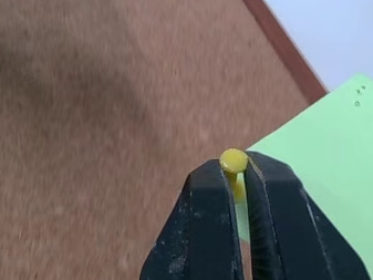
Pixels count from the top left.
Q: Find the depth of the light green note @ x=372, y=185.
A: 0.12 meters.
Q: For the spot at x=13, y=101 and the yellow-headed pushpin @ x=232, y=162, which is farther from the camera?
A: The spot at x=13, y=101.
Q: How far does the spot at x=253, y=114 lie from the point of view of this shot?
A: 0.25 meters.
